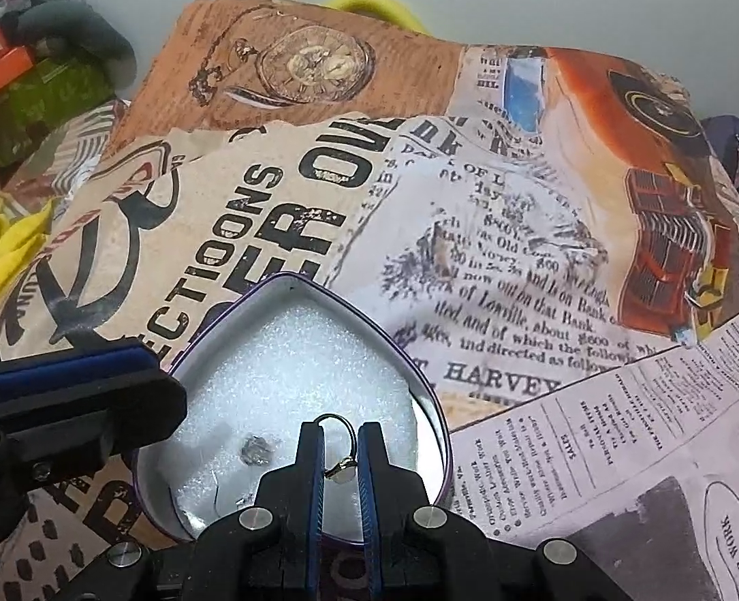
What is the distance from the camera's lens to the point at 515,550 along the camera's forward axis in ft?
0.23

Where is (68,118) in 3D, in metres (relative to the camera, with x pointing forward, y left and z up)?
(1.133, 1.062, 0.692)

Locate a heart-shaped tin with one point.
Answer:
[432, 401]

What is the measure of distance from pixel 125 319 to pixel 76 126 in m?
0.96

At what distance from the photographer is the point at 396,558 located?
0.07 metres

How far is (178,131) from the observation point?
14.84 inches

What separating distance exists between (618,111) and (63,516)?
59.0cm

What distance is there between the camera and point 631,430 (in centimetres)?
13.7

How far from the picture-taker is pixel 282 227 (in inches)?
8.38

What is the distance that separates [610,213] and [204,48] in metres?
0.49

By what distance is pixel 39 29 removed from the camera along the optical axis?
2.797ft

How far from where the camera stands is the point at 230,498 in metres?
0.12

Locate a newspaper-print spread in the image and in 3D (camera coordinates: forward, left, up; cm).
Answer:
[551,265], at (19.4, -9.0, 1.8)

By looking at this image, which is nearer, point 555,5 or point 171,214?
point 171,214

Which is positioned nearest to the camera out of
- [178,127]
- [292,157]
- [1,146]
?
[292,157]

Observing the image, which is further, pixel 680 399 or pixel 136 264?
pixel 136 264

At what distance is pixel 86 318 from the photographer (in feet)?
0.61

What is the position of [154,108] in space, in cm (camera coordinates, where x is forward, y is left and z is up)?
(41.8, 24.9, 23.6)

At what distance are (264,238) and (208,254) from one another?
3.2 centimetres

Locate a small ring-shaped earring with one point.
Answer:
(340, 428)
